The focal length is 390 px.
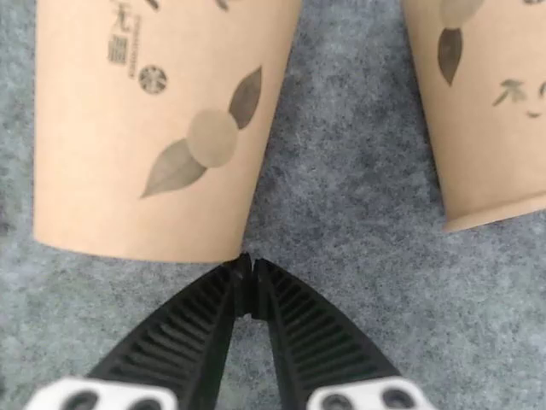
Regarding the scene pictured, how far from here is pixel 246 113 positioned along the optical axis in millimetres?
95

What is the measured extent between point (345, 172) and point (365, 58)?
4.4 centimetres

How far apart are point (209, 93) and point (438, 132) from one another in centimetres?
7.1

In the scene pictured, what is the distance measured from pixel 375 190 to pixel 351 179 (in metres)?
0.010

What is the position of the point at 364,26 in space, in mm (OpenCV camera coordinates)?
(36, -66, 148)

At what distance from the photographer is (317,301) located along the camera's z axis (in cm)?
10.4

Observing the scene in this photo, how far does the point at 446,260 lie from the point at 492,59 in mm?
74

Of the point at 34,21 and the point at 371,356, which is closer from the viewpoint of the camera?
the point at 371,356

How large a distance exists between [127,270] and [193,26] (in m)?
0.087

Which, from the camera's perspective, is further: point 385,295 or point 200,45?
point 385,295

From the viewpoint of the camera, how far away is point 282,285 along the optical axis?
11.4 centimetres

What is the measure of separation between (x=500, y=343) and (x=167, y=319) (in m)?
0.119

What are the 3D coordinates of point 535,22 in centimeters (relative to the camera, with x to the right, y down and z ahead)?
(6.0, -4.0, 8.7)

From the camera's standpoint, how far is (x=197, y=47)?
0.276 feet

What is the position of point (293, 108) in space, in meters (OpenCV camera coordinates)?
(0.009, -0.034, 0.143)

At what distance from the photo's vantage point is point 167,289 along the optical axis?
13.5cm

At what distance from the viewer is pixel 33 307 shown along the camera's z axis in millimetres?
132

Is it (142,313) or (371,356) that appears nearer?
(371,356)

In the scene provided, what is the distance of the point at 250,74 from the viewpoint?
0.304 ft

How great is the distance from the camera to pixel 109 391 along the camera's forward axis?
70 millimetres

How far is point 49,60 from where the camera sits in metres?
0.085
